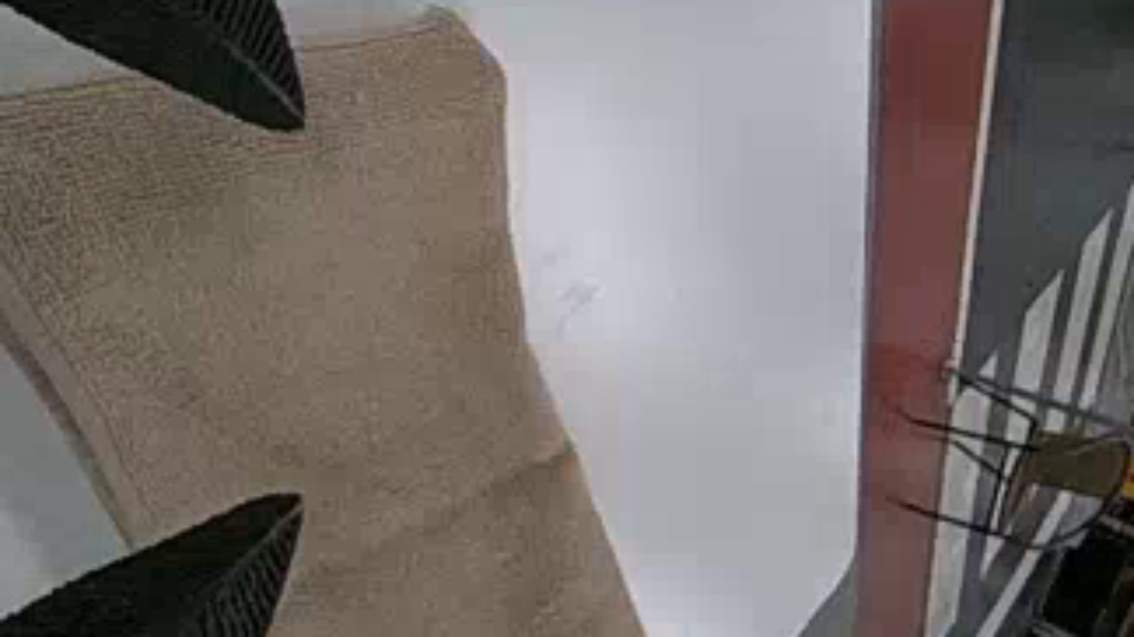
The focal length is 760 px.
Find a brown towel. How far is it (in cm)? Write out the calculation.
Pixel: (250, 295)
Edge pixels: (94, 482), (532, 361)
Size in pixels = sqrt((532 - 94)**2 + (482 - 361)**2) = 454 px
Actual size ~ 16.8 cm
Depth = focal length * actual size / size in pixels = 760 * 16.8 / 454 = 28.1 cm
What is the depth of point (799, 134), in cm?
49.2
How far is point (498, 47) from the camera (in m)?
0.31
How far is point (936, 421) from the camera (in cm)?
358.7
